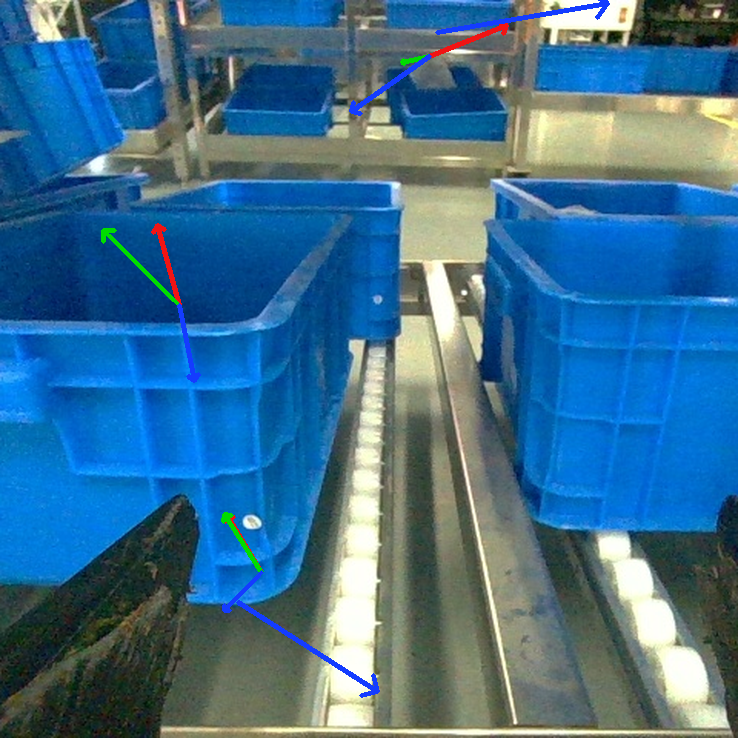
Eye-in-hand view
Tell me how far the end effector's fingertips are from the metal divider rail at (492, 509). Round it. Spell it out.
thirty-one centimetres

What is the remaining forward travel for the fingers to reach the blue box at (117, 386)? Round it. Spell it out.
seventeen centimetres

